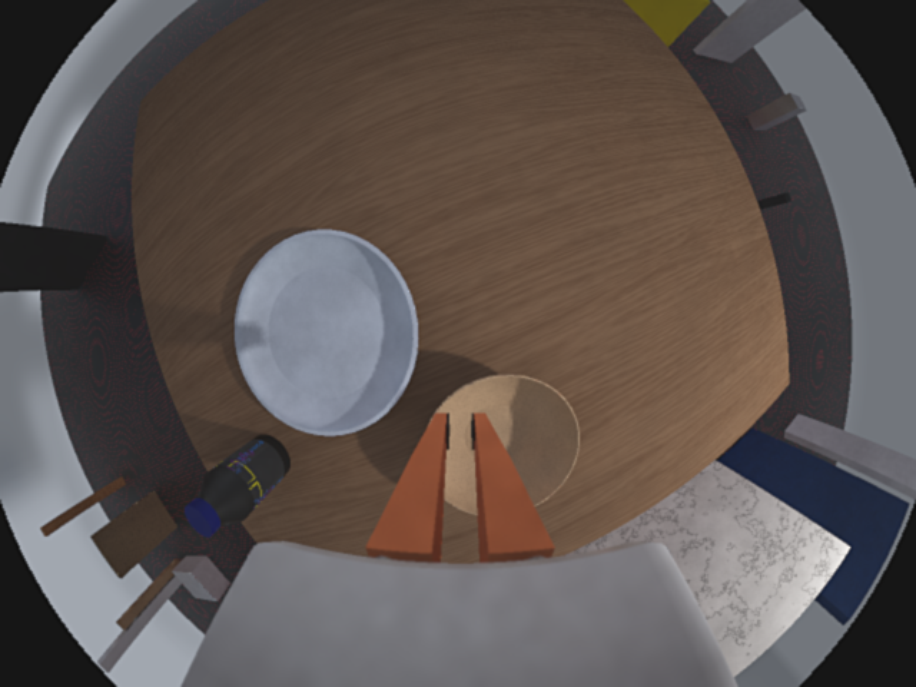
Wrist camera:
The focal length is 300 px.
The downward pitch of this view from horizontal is 83 deg.
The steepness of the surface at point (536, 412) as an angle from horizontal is 31 deg.
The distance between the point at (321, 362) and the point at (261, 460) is 11.2 cm.
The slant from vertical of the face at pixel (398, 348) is 68 deg.
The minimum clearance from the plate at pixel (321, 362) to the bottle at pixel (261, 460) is 3.8 cm.
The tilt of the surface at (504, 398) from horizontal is 28 deg.
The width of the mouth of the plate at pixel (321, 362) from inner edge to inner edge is 17.1 cm.
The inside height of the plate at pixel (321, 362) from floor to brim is 1.8 cm.
